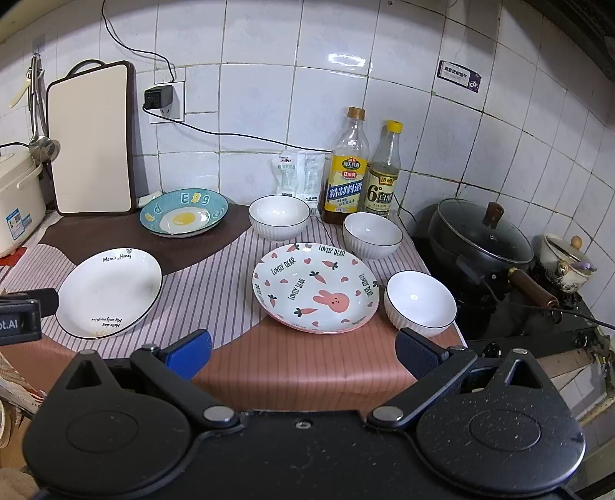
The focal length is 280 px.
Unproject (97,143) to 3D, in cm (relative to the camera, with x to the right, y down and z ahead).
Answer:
(-47.6, -28.8, 49.3)

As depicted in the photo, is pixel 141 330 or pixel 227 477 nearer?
pixel 227 477

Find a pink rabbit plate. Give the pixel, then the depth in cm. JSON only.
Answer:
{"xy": [315, 287], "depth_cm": 47.5}

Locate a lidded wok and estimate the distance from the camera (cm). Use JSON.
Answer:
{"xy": [481, 239], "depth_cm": 48.0}

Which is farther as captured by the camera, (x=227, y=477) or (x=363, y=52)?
(x=363, y=52)

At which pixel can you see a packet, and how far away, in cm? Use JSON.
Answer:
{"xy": [298, 177], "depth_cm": 61.1}

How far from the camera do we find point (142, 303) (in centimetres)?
39.8

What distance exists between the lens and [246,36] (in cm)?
42.7

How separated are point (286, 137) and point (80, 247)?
0.519m

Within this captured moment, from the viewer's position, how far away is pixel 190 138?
56.4 cm

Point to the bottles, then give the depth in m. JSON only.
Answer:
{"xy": [380, 186], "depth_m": 0.592}

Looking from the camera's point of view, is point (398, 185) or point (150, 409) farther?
point (398, 185)

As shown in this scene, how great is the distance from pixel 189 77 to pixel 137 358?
612 mm

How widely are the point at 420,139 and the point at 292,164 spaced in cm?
31.1

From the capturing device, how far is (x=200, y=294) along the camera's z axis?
1.448 feet

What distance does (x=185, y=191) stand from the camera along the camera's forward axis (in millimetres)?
639

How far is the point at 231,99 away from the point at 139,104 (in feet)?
0.722

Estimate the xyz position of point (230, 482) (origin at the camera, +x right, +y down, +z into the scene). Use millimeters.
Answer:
(-12, 37, 38)

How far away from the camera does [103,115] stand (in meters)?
0.461

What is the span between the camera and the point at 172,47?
1.371 feet

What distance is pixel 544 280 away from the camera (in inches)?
26.41

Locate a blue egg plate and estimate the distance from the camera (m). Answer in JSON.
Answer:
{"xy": [183, 214], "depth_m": 0.607}
